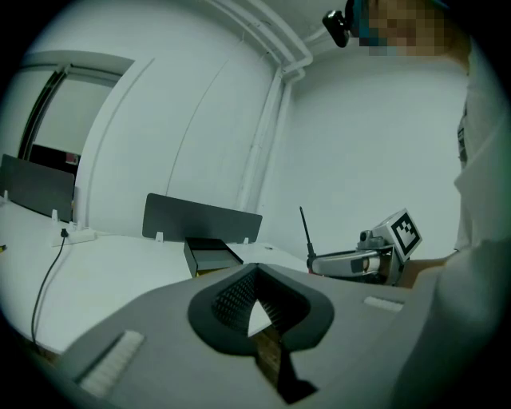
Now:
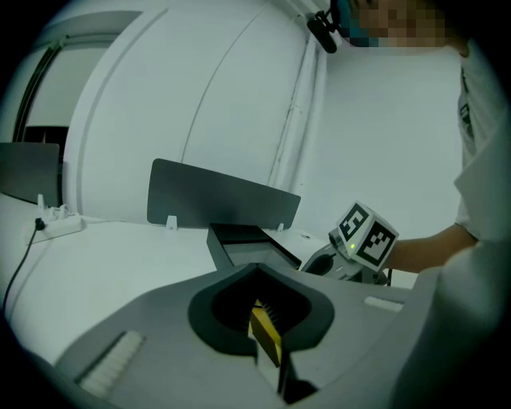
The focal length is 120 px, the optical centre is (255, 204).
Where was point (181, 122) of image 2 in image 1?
[166, 164]
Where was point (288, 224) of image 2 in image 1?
[253, 238]
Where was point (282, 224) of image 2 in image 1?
[247, 238]
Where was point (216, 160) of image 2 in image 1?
[192, 191]
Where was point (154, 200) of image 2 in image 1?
[148, 221]
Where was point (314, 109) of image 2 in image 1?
[275, 142]
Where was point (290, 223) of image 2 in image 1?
[255, 237]
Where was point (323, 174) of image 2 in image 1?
[284, 195]
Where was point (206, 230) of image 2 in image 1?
[183, 243]
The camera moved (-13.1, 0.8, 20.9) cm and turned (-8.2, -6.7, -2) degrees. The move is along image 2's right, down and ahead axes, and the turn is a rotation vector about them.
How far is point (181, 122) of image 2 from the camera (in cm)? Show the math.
Same point in image 1: (166, 164)
Lens distortion: too large to triangulate
Estimated depth: about 41.4 cm
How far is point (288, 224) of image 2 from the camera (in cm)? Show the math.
Same point in image 1: (253, 238)
Lens distortion: small
Without the rotation = (253, 238) rotated by (8.2, 6.7, 2) degrees = (266, 220)
Disparity in x = 266 - 288 = -22 px
Pixels from centre = 266 - 255 = 11 px
Depth = (focal length * move right - pixels from centre * move ahead) / disparity = (120 * (-13.1) - 11 * 20.9) / (-22) = (-1572 - 229.9) / (-22) = -1801.9 / (-22) = 81.9 cm
